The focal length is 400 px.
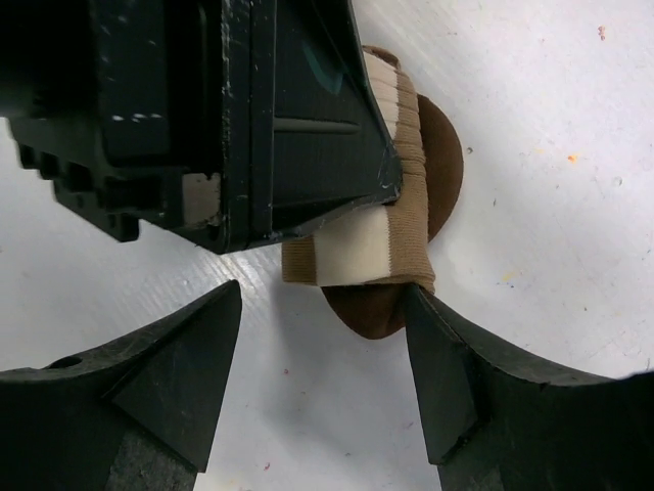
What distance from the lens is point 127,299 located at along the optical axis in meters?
0.183

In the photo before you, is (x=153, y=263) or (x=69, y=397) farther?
(x=153, y=263)

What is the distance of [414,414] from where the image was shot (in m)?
0.172

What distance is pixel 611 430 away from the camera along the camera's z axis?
0.138 feet

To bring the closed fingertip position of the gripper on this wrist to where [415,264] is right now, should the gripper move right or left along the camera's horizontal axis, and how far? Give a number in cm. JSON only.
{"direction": "right", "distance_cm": 3.2}

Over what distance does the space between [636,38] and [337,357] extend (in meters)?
0.187

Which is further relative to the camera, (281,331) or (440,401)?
(281,331)

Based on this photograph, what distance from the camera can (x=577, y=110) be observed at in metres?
0.171

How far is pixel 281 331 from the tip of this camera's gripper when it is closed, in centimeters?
3.9

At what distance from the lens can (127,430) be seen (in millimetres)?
71

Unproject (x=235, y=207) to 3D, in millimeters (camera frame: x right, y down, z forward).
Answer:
(-17, -6, 70)

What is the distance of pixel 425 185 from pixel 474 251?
0.044 meters

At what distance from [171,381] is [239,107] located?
61 millimetres

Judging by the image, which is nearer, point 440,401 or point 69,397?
point 69,397

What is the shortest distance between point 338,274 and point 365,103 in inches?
2.17

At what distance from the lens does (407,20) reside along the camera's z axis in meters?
0.177

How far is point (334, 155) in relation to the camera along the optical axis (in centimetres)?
10.4

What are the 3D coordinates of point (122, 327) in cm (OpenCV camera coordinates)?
(-9.8, 3.9, 18.2)

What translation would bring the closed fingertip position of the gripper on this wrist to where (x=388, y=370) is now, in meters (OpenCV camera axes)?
(0.028, 0.037, 0.024)

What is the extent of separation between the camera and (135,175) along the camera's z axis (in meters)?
0.060

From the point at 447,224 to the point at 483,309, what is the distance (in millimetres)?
40

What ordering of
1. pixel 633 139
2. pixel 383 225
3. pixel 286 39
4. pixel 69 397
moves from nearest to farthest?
pixel 69 397 < pixel 286 39 < pixel 383 225 < pixel 633 139

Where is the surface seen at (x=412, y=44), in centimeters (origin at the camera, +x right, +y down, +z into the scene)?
(3.4, -8.8, 17.7)

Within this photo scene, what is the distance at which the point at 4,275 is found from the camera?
187 millimetres

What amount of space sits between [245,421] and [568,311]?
0.148m

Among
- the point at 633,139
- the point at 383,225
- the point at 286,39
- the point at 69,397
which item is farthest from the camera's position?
the point at 633,139

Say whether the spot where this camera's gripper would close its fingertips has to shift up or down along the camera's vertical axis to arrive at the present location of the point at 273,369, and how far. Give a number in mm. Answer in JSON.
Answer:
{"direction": "down", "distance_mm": 37}
